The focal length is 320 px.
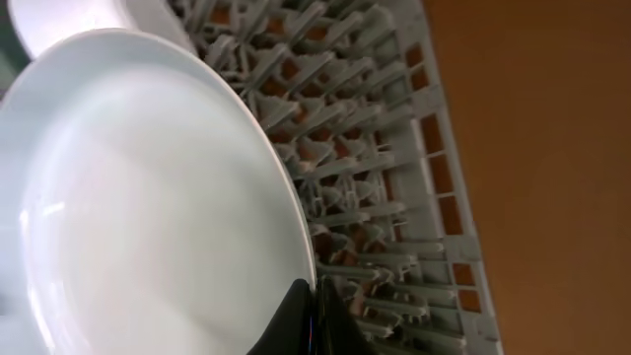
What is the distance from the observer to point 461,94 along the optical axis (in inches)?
18.22

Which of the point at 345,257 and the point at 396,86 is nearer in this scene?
the point at 345,257

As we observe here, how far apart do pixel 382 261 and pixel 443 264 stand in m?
0.09

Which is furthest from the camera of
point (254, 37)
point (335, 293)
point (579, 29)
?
point (579, 29)

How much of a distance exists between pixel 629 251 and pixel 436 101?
0.966ft

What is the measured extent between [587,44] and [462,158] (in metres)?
0.21

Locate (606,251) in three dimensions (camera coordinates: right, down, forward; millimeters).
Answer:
(366, 94, 394)

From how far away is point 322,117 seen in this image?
32.8 cm

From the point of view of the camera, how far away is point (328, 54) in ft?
1.03

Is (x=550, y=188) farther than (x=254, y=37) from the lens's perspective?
Yes

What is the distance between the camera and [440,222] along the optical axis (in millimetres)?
413

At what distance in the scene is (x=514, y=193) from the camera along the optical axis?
1.529ft

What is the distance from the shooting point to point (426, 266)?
1.404 feet

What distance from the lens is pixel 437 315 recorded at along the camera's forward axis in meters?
0.42

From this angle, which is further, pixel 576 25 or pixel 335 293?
pixel 576 25

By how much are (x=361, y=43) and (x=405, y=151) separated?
6.53 inches

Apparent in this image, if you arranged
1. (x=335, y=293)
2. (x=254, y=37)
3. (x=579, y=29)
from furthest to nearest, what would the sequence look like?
(x=579, y=29)
(x=254, y=37)
(x=335, y=293)

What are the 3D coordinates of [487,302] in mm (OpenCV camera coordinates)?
(213, 154, 387)

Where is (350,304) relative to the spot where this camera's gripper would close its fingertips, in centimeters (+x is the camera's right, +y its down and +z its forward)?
(4.3, 11.0, 26.8)

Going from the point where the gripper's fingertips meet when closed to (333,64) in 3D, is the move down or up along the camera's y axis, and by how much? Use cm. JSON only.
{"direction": "up", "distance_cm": 17.2}

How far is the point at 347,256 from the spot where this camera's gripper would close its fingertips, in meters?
0.29

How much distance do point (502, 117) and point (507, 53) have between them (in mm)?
94

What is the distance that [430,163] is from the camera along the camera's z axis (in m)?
0.42

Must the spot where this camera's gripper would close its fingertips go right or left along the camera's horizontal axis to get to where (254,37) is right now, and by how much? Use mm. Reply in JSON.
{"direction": "left", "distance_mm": 64}

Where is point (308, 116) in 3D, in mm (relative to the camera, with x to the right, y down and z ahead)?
(-5, -68, 368)

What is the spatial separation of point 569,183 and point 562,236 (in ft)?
0.23

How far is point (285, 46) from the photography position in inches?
11.01
